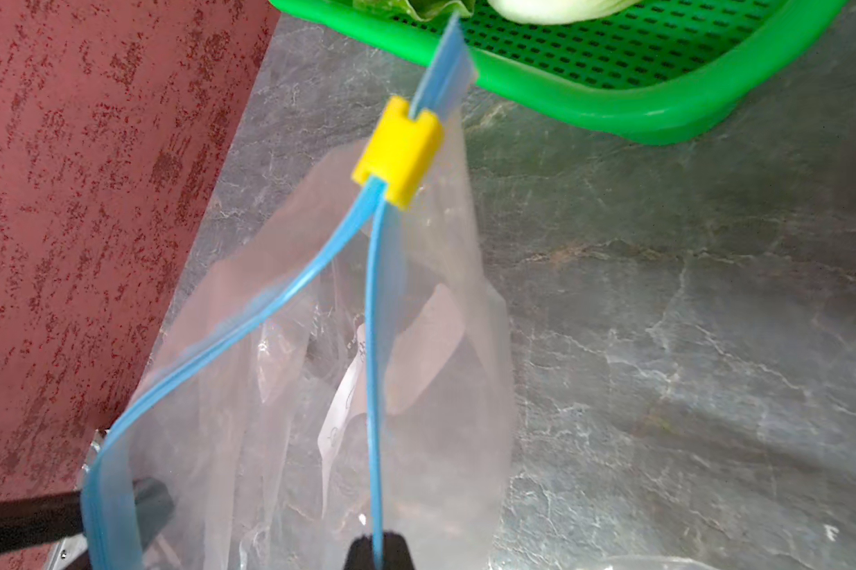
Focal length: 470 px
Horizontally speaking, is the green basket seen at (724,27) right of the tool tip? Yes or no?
Yes.
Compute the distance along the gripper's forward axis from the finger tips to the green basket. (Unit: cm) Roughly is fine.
22 cm.
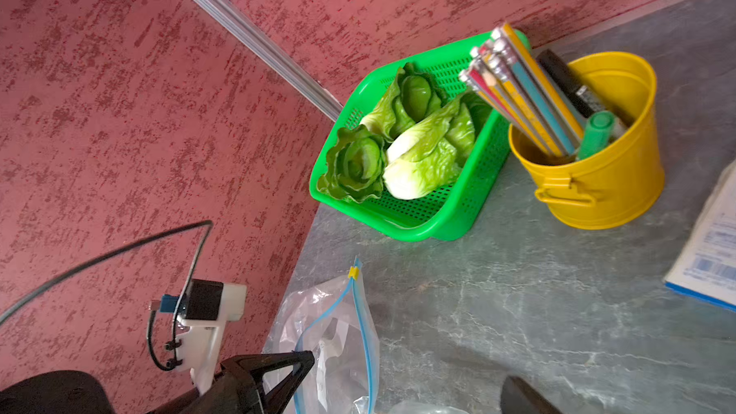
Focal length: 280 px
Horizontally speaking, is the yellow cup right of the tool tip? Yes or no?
Yes.
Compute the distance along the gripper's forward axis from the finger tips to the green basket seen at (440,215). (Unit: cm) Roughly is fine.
21 cm.
